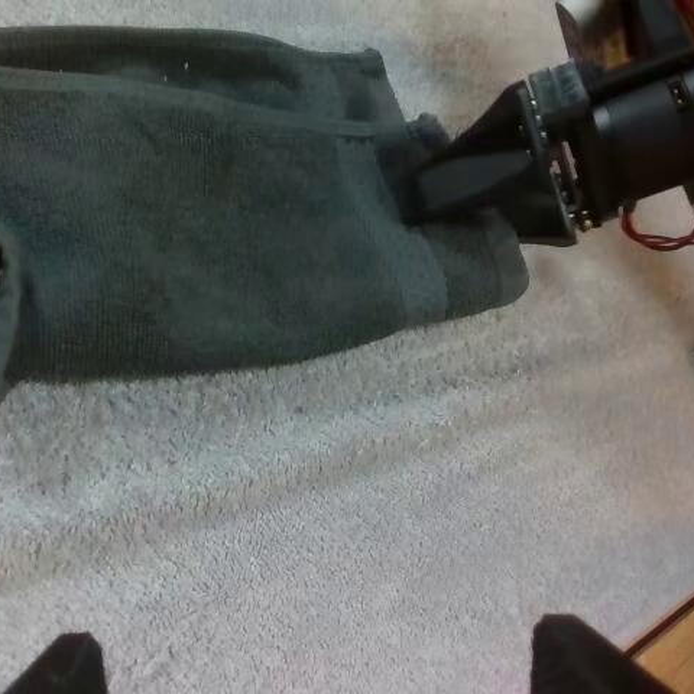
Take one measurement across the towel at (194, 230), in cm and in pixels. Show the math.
Real size ≈ 15.3 cm
Opposite edges: (163, 31), (216, 371)
Apparent size = √((216 - 163)² + (371 - 31)²) = 344 px
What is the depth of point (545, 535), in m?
0.458
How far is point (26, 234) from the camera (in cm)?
32.6
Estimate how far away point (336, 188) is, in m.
0.424
